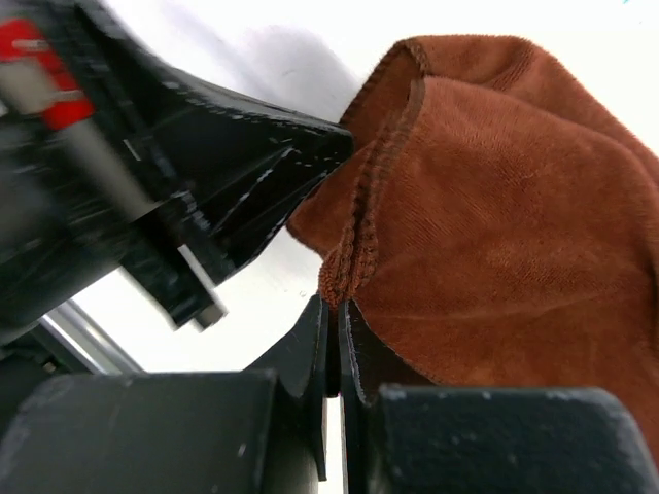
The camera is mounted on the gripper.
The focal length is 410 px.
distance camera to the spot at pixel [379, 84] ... 18.6 centimetres.
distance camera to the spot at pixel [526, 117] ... 15.9 centimetres.
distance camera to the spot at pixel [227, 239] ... 15.3 centimetres.
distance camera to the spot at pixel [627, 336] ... 18.3 centimetres.
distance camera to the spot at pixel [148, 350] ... 29.4 centimetres.
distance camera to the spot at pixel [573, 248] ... 17.0 centimetres.
